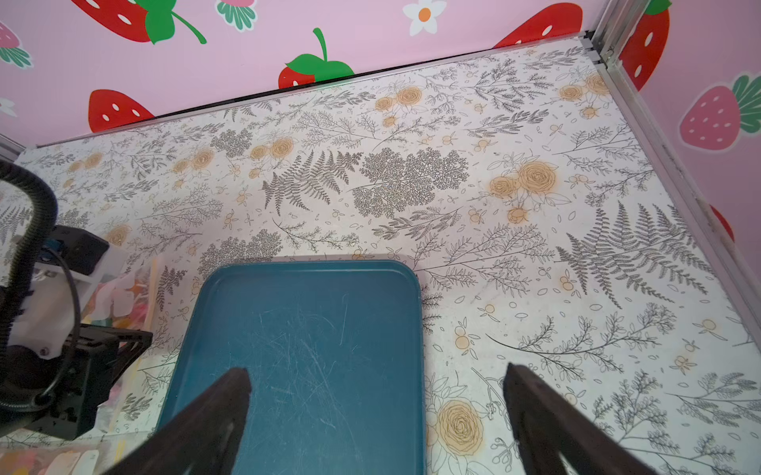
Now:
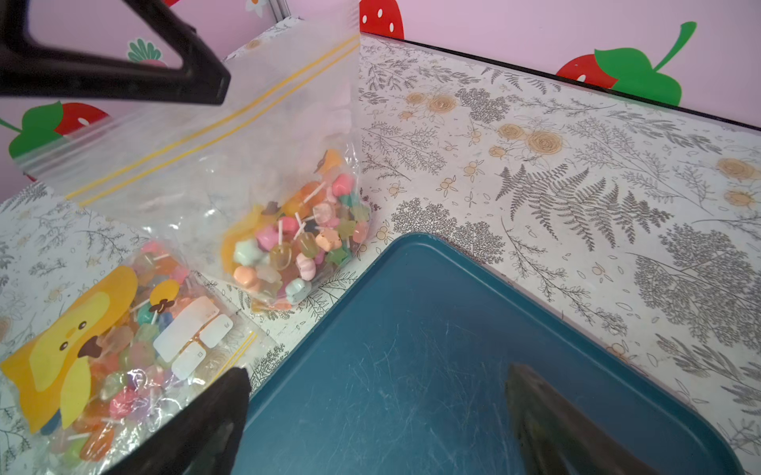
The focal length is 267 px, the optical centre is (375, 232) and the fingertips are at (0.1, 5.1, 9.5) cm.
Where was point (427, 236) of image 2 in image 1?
[226, 267]
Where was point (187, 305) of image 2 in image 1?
[44, 472]
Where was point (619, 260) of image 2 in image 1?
[344, 199]
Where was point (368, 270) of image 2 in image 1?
[189, 324]
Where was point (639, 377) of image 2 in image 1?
[366, 262]
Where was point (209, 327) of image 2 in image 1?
[76, 470]
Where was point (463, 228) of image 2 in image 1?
[251, 243]
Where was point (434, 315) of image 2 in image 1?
[249, 316]
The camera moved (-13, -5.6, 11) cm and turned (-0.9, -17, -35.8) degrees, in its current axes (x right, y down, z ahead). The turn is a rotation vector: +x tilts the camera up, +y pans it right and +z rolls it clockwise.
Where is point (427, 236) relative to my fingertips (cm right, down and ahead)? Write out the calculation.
In image 1: (226, 267)
Lens distortion: small
Without the rotation = (226, 267) rotated by (0.9, 17, 35.8) degrees = (321, 198)
Parallax in x = 321 - 427 = -106 px
Pixels from centre = 321 - 375 = -54 px
Depth = (focal length * move right - pixels from centre * move ahead) / parallax = (267 * (-13) - (-54) * 11) / (-106) = (-3471 - (-594)) / (-106) = -2877 / (-106) = 27.1 cm
Right of the camera = (x - centre x) * depth / focal length = (427 - 375) * 27.1 / 267 = 5.3 cm
Down from the camera = (y - centre y) * depth / focal length = (236 - 232) * 27.1 / 267 = 0.4 cm
From the fingertips = (right, down, depth) - fingertips = (5.3, 0.4, 27.1) - (0.1, 5.1, 9.5) = (5.2, -4.7, 17.6) cm
Between the fingers? no
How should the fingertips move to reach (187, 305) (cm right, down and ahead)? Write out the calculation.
In image 1: (44, 472)
Lens distortion: small, but non-square pixels can throw off triangulation
Depth: about 26.8 cm
Right of the camera: about -19.0 cm
Down from the camera: about 6.8 cm
From the fingertips = (right, down, depth) - fingertips = (-19.0, 6.8, 26.8) - (0.1, 5.1, 9.5) = (-19.1, 1.7, 17.3) cm
Between the fingers? no
